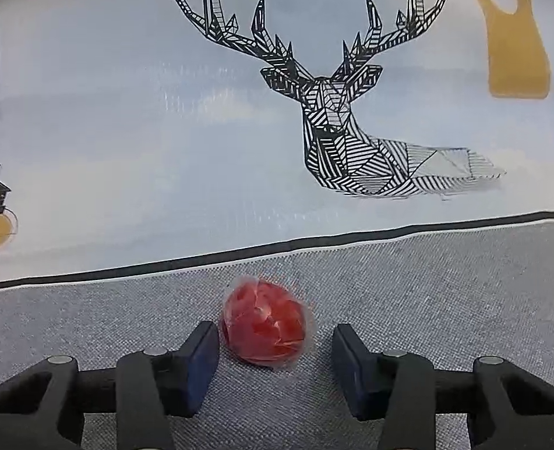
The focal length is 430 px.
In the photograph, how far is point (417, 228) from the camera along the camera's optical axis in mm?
210

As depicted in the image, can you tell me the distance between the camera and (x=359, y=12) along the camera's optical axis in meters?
0.260

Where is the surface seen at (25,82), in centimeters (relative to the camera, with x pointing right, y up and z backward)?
(-17.0, 9.7, -24.9)

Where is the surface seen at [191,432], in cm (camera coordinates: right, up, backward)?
(-2.8, -6.8, -13.1)

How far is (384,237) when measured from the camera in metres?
0.206

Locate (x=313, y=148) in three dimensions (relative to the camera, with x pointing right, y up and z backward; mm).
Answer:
(22, 45, -254)

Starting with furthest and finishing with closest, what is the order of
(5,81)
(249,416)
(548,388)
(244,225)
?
1. (5,81)
2. (244,225)
3. (249,416)
4. (548,388)

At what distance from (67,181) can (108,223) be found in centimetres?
4.8

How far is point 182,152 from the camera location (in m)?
0.248

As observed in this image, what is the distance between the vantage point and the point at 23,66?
9.69 inches

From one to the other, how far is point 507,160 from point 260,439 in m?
0.224

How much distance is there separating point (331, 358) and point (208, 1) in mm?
225

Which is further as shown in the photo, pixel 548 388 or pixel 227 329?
pixel 227 329

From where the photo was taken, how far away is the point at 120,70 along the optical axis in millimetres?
256

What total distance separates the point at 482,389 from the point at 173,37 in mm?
258

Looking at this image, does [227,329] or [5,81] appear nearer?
[227,329]

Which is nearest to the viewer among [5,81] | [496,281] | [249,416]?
[249,416]

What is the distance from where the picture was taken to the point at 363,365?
3.98 inches

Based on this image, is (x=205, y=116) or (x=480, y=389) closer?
(x=480, y=389)

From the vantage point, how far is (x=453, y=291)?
0.578 ft

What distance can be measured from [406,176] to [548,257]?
9.2 cm

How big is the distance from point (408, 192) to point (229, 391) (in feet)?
0.476

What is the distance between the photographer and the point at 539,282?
0.175 m
